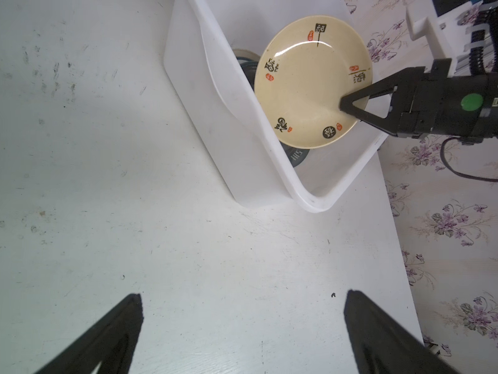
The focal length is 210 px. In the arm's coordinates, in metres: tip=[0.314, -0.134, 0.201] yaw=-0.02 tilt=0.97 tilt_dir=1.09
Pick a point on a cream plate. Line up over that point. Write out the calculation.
Cream plate: at (309, 81)
Going straight down, the gripper lands at: (154, 285)
Offset right in the image ~ 0.142 m
Offset up in the image ~ 0.244 m
Image right, in the arm's axes = (cos(yaw), sin(yaw)) = (cos(-0.02), sin(-0.02)) = (1.000, -0.020)
Image up, in the arm's axes = (-sin(yaw), cos(yaw)) = (0.020, 1.000)
Move = offset right * image right + offset up * image up = 0.142 * (1.000, -0.020) + 0.244 * (0.020, 1.000) = (0.147, 0.241) m
New position = tip + move = (0.314, -0.134) + (0.147, 0.241) = (0.461, 0.107) m
Distance to move = sqrt(0.147**2 + 0.241**2) = 0.282 m
Already lined up (within 0.02 m)? 0.282 >= 0.02, so no
